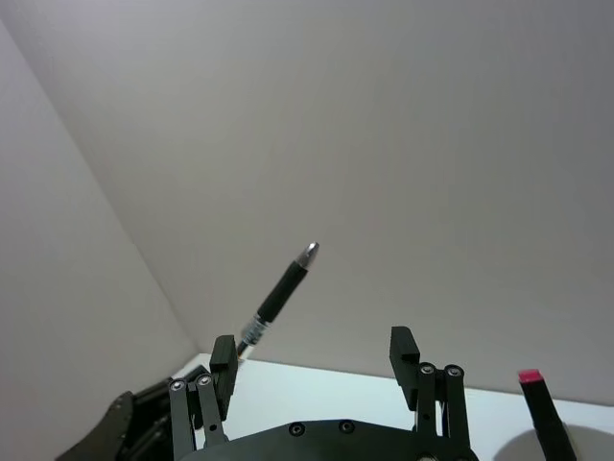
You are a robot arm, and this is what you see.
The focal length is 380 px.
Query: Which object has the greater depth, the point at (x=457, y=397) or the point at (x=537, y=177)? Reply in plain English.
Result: The point at (x=537, y=177) is the farther one.
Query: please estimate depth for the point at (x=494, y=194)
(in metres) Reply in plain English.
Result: That's 0.345 m.
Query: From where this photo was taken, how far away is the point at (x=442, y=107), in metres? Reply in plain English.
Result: The camera is 0.335 m from the point at (x=442, y=107).
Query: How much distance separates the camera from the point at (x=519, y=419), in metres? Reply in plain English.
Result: It's about 0.391 m away.
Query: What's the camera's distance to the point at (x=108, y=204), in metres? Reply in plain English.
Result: About 0.820 m from the camera.
